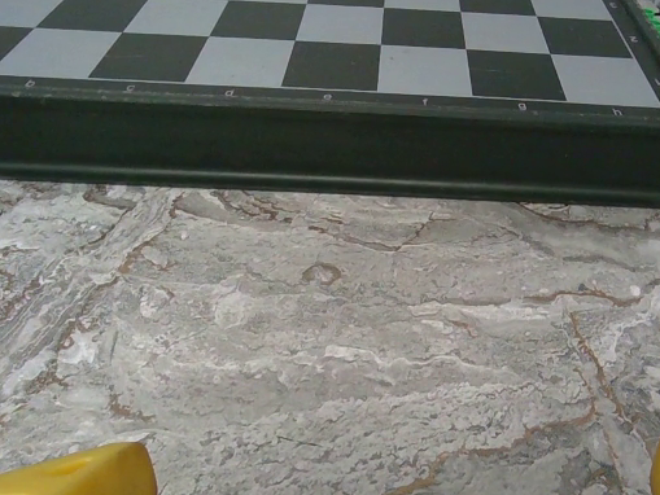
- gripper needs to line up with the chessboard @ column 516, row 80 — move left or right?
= right
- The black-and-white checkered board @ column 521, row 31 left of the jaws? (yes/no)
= no
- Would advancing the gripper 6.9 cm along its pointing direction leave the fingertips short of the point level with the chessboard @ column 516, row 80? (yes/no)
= yes
